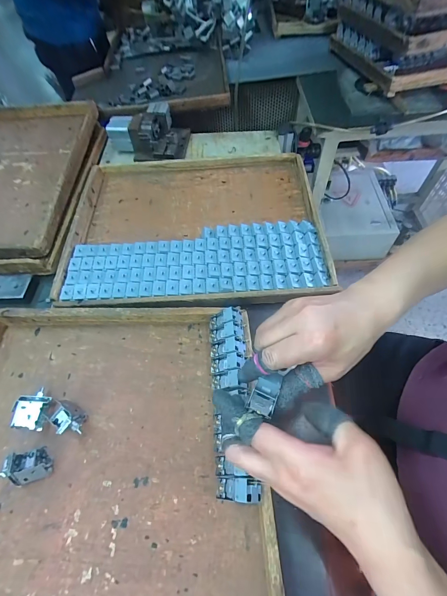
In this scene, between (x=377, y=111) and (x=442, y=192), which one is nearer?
(x=377, y=111)

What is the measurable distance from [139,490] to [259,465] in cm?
20.9

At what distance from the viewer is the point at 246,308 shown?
499 mm

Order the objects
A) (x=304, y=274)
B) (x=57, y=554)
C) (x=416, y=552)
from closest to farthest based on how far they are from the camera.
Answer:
(x=416, y=552) < (x=57, y=554) < (x=304, y=274)

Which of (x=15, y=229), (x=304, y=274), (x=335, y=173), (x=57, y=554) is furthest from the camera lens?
(x=335, y=173)

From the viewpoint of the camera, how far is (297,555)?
345 millimetres

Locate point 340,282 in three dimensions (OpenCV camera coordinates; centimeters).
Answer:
(56.5, -7.5, 135.5)

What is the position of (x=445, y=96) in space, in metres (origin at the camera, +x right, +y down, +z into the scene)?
(0.561, -0.509, 0.710)

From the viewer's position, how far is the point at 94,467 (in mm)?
356

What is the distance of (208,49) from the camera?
3.182ft

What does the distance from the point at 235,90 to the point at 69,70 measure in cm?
64.2

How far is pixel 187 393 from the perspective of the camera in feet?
1.359

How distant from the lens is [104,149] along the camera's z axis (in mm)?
728

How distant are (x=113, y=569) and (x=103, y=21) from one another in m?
1.689

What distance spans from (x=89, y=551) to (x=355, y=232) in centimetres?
114.4

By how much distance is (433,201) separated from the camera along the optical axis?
1338 mm

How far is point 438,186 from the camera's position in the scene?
4.151 ft

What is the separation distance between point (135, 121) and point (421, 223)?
1452mm

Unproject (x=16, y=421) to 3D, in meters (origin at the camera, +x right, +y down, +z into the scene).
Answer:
(-0.259, 0.155, 0.351)

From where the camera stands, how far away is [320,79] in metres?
0.837

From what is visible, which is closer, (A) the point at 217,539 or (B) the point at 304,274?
(A) the point at 217,539

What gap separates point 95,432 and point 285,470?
279mm

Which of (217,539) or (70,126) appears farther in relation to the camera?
(70,126)
